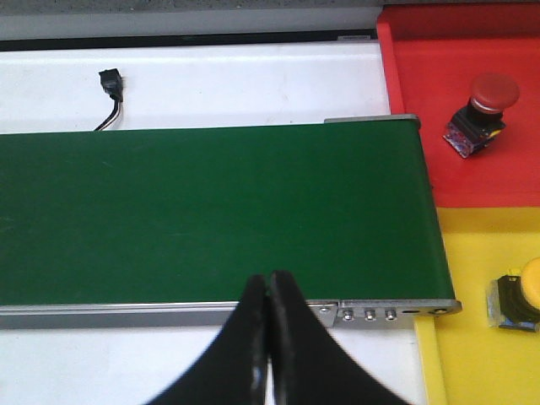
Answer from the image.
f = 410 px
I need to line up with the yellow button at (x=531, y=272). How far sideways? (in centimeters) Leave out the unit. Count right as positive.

+16.8

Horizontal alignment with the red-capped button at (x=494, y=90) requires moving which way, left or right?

right

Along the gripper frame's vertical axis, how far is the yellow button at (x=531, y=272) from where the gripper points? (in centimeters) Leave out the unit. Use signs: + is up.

-7.3

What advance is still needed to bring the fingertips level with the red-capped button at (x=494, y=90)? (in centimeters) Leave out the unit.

25.6

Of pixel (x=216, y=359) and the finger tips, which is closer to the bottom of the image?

pixel (x=216, y=359)

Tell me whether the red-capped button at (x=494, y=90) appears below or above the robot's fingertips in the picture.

above

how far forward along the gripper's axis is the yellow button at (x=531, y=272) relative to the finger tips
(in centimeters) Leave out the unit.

14.1

